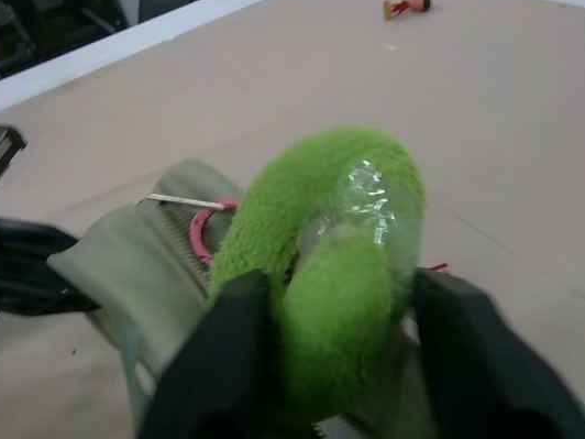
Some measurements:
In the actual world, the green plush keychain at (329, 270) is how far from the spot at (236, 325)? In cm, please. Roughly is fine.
About 2 cm apart.
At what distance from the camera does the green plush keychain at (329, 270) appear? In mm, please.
81 mm, roughly.
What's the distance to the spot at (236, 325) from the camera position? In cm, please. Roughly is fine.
7 cm or so.
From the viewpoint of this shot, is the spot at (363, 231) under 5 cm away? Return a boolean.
False
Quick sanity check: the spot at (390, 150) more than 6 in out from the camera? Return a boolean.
False
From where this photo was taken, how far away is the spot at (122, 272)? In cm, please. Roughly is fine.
Looks like 13 cm.
